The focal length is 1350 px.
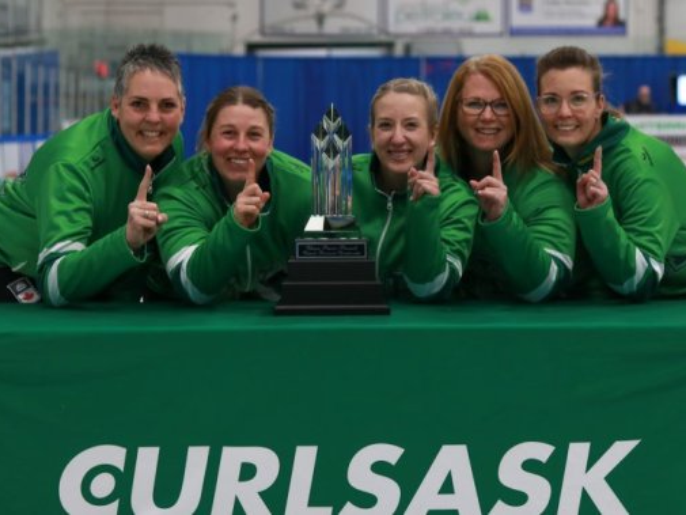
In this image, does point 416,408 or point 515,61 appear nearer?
point 416,408

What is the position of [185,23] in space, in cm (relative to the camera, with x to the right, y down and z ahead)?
(-316, -469, 2725)

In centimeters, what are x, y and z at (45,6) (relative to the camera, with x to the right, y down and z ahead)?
(-586, -495, 2677)

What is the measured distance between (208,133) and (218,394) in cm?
88

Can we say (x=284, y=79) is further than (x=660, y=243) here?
Yes

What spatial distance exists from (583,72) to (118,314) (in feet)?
4.50

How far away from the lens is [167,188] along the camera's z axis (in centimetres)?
369

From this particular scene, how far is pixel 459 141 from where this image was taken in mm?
3769

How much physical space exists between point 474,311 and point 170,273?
0.78 m

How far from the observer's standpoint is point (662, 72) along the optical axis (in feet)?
80.1

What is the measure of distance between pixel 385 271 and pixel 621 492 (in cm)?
92

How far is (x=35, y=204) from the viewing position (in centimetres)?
386

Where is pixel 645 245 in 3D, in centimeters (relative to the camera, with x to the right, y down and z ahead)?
(78, -3, 345)

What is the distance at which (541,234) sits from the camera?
3.52 meters

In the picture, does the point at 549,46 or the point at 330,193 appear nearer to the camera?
the point at 330,193

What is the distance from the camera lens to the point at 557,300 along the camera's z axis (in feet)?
11.8

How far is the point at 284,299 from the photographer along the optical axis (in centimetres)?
326

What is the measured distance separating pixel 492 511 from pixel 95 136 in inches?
60.1

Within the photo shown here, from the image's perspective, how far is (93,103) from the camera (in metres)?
24.0

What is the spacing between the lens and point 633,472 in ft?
10.5

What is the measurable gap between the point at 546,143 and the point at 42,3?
955 inches
